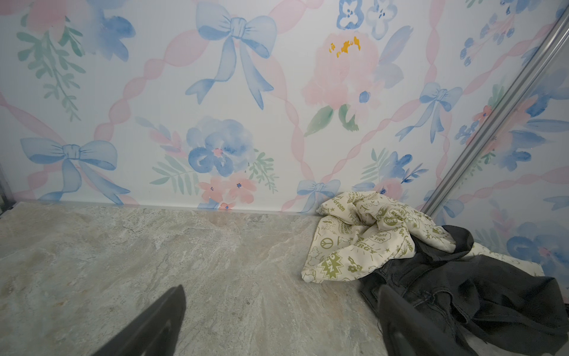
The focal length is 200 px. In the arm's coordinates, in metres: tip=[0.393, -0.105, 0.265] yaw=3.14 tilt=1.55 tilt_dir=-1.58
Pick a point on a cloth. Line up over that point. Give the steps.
Cloth: pixel (362, 235)
Spot straight below the gripper: below the picture
Gap right in the picture ≈ 0.255 m
Gap up in the picture ≈ 0.297 m
Picture right, in the arm's axes = (cos(yaw), sin(yaw)) = (cos(3.14), sin(3.14)) = (-1.000, 0.002)
Picture up, in the arm's axes = (-sin(yaw), cos(yaw)) = (-0.002, -1.000)
Move = gap right × picture right + gap up × picture up = 0.255 × (-1.000, 0.002) + 0.297 × (-0.002, -1.000) = (-0.256, -0.296) m
Goal = tip + move = (0.393, -0.105) + (-0.256, -0.296) = (0.137, -0.401) m
Distance to move = √((-0.256)² + (-0.296)²) = 0.391 m
Already lined up (within 0.02 m)? 0.391 ≥ 0.02, so no
